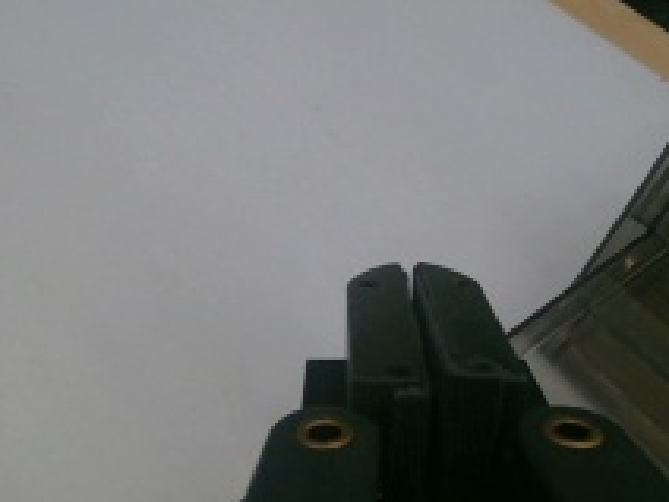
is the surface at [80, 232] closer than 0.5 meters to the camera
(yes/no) Yes
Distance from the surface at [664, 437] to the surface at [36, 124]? 0.268 meters
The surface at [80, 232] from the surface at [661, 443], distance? 0.217 meters
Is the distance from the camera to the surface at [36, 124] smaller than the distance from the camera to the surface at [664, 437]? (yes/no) No
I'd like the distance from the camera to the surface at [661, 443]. 0.224 meters
